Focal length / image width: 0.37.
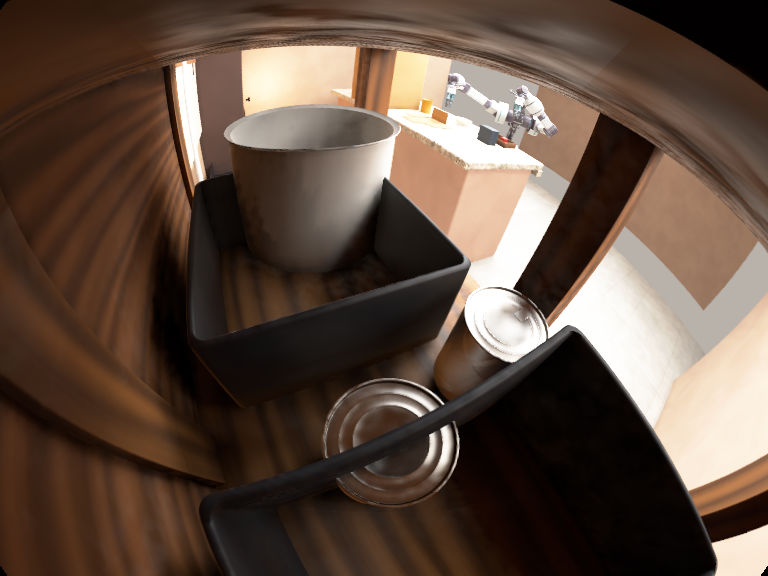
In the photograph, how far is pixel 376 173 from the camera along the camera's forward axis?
424 mm

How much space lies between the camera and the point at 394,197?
438mm

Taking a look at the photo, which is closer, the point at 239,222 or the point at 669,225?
the point at 239,222

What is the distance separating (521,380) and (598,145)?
0.918ft

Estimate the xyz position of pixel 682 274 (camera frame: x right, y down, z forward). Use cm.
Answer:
(534.0, -24.1, 309.6)

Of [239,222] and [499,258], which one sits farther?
[499,258]

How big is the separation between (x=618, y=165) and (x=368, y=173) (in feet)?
1.103

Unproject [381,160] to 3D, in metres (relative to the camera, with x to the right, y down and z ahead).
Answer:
(-0.004, -0.199, 0.416)

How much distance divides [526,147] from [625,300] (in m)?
4.625

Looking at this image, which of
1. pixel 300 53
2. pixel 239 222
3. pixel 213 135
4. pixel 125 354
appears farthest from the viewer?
pixel 300 53

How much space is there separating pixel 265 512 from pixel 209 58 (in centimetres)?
330.2

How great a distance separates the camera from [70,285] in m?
0.110

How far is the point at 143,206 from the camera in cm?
27.4

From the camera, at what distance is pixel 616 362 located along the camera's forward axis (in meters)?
1.900

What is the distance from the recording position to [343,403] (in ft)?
0.732

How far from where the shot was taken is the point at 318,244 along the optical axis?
0.456 meters

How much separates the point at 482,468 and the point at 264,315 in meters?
0.389

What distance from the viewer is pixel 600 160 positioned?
0.217 metres

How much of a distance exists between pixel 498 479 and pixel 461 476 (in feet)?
0.174

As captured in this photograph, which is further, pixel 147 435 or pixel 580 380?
pixel 580 380

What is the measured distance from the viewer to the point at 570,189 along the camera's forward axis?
0.863 ft

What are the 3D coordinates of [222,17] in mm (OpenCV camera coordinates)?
(-26, -44, 26)

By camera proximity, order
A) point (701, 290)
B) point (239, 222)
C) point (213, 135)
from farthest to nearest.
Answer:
point (701, 290)
point (213, 135)
point (239, 222)
